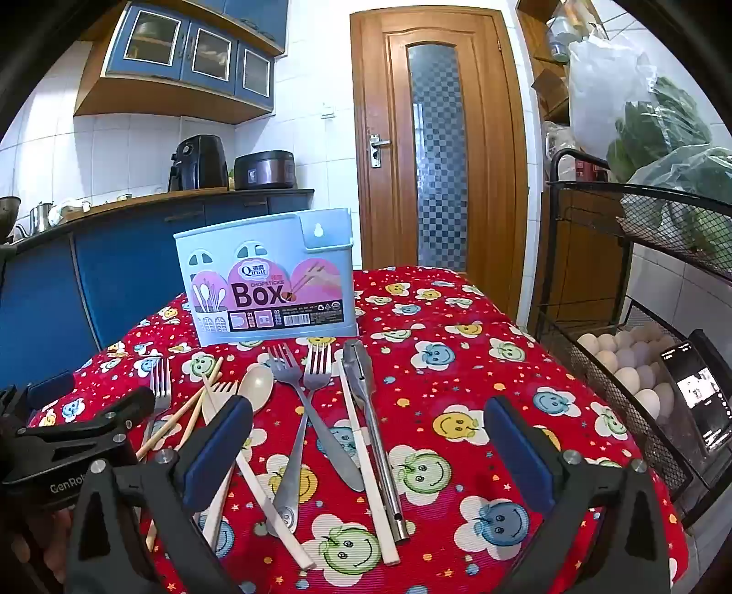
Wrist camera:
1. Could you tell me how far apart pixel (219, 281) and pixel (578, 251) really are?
99.3 centimeters
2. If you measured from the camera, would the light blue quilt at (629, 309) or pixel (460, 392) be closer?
This photo doesn't show any light blue quilt.
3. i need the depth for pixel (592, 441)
12.4 centimeters
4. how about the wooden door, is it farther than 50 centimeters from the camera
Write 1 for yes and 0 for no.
1
